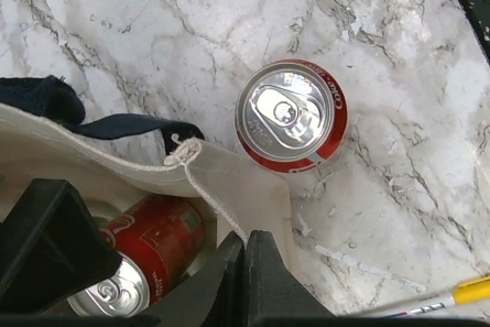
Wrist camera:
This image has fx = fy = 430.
Determine the physical width of the red aluminium cola can at pixel (291, 108). Roughly is fine. Don't use digits.
six centimetres
